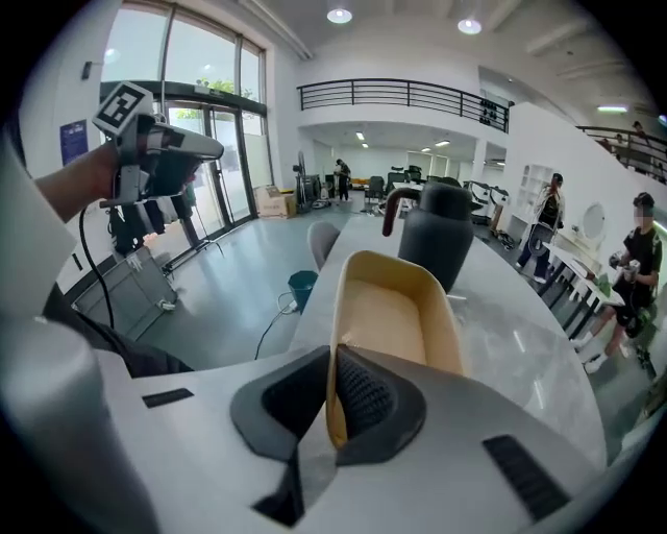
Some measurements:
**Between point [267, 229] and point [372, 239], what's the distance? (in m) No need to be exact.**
2.63 meters

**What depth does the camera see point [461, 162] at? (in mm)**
6023 millimeters

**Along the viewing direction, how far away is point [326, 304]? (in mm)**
300 millimeters

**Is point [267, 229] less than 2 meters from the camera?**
No

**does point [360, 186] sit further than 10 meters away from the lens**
No

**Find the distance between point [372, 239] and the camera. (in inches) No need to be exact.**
21 inches

